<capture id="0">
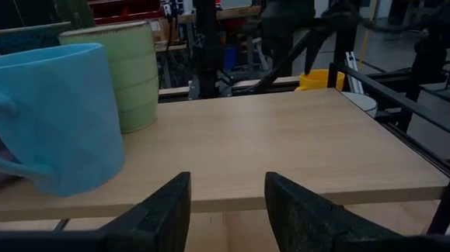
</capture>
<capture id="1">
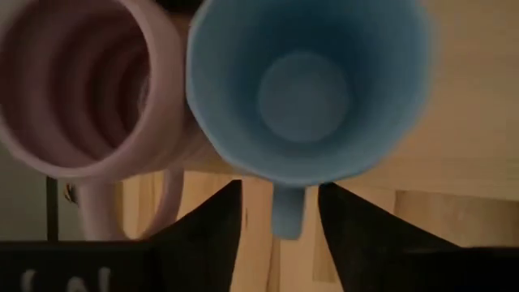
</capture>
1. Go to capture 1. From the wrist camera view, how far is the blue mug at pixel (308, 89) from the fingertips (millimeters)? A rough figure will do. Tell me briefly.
My estimate: 62 millimeters.
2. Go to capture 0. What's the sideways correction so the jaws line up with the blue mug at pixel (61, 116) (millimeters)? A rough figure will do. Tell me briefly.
Should be 105 millimeters left.
